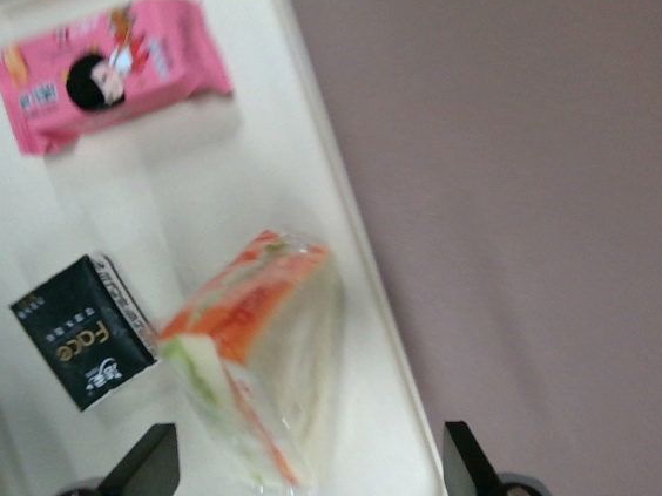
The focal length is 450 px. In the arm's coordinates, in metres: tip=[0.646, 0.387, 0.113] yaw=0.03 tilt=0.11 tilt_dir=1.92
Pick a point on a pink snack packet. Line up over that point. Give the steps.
Pink snack packet: pixel (109, 72)
Spot straight below the gripper: (335, 356)
Offset right in the picture ≈ -0.112 m
Offset up in the picture ≈ 0.158 m
Picture right, in the arm's axes = (cos(yaw), sin(yaw)) = (cos(0.03), sin(0.03)) = (1.000, 0.030)
Picture up, in the arm's axes = (-sin(yaw), cos(yaw)) = (-0.030, 1.000)
Move = offset right * picture right + offset up * picture up = -0.112 * (1.000, 0.030) + 0.158 * (-0.030, 1.000) = (-0.117, 0.155) m
Goal = tip + move = (0.646, 0.387) + (-0.117, 0.155) = (0.529, 0.542) m
Length of the move = sqrt((-0.117)^2 + 0.155^2) = 0.194 m
Lined up before the move (within 0.02 m)? 0.194 >= 0.02, so no
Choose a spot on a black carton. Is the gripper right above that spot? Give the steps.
Black carton: pixel (80, 332)
Spot straight below the gripper: (335, 356)
Offset right in the picture ≈ -0.138 m
Offset up in the picture ≈ 0.020 m
Picture right, in the arm's axes = (cos(yaw), sin(yaw)) = (cos(0.03), sin(0.03)) = (1.000, 0.030)
Picture up, in the arm's axes = (-sin(yaw), cos(yaw)) = (-0.030, 1.000)
Move = offset right * picture right + offset up * picture up = -0.138 * (1.000, 0.030) + 0.020 * (-0.030, 1.000) = (-0.139, 0.016) m
Goal = tip + move = (0.646, 0.387) + (-0.139, 0.016) = (0.507, 0.403) m
Length of the move = sqrt((-0.139)^2 + 0.016^2) = 0.140 m
Lined up (within 0.02 m)? 0.140 >= 0.02, so no
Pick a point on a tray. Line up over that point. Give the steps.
Tray: pixel (360, 341)
Spot straight below the gripper: (335, 356)
Offset right in the picture ≈ 0.015 m
Offset up in the picture ≈ 0.008 m
Picture right, in the arm's axes = (cos(yaw), sin(yaw)) = (cos(0.03), sin(0.03)) = (1.000, 0.030)
Picture up, in the arm's axes = (-sin(yaw), cos(yaw)) = (-0.030, 1.000)
Move = offset right * picture right + offset up * picture up = 0.015 * (1.000, 0.030) + 0.008 * (-0.030, 1.000) = (0.015, 0.008) m
Goal = tip + move = (0.646, 0.387) + (0.015, 0.008) = (0.661, 0.395) m
Length of the move = sqrt(0.015^2 + 0.008^2) = 0.017 m
Lined up before the move (within 0.02 m)? 0.017 < 0.02, so yes
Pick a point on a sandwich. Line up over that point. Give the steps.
Sandwich: pixel (263, 364)
Spot straight below the gripper: (335, 356)
Offset right in the picture ≈ -0.024 m
Offset up in the picture ≈ 0.015 m
Picture right, in the arm's axes = (cos(yaw), sin(yaw)) = (cos(0.03), sin(0.03)) = (1.000, 0.030)
Picture up, in the arm's axes = (-sin(yaw), cos(yaw)) = (-0.030, 1.000)
Move = offset right * picture right + offset up * picture up = -0.024 * (1.000, 0.030) + 0.015 * (-0.030, 1.000) = (-0.024, 0.014) m
Goal = tip + move = (0.646, 0.387) + (-0.024, 0.014) = (0.622, 0.401) m
Length of the move = sqrt((-0.024)^2 + 0.014^2) = 0.028 m
Lined up before the move (within 0.02 m)? 0.028 >= 0.02, so no
